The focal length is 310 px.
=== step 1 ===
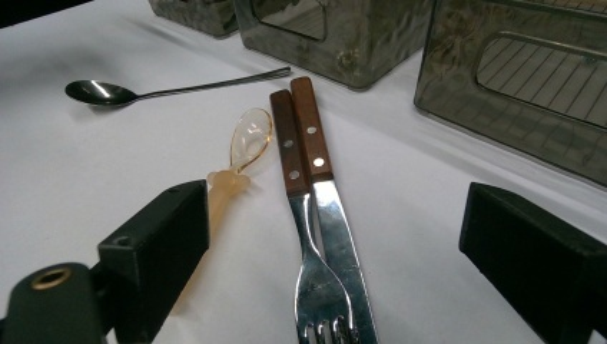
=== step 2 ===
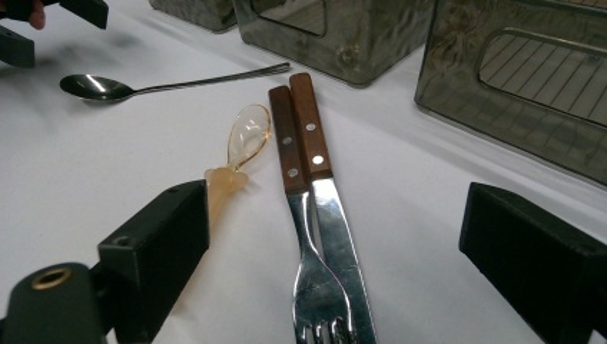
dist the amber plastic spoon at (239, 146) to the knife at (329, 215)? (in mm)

80 mm

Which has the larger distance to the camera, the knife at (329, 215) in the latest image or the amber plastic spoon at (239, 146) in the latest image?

the amber plastic spoon

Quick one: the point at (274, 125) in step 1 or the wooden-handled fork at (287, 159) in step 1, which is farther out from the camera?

the point at (274, 125) in step 1

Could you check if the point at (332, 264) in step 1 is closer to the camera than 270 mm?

yes

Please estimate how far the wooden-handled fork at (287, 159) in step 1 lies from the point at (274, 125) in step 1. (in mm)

46 mm

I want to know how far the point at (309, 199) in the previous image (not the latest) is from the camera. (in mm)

167 mm

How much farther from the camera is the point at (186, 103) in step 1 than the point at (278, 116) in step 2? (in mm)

47 mm

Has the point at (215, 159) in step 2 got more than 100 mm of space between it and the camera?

yes

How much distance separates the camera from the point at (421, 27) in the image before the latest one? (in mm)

252 mm

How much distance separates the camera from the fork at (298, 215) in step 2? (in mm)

158 mm

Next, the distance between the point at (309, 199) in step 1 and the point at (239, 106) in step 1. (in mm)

110 mm

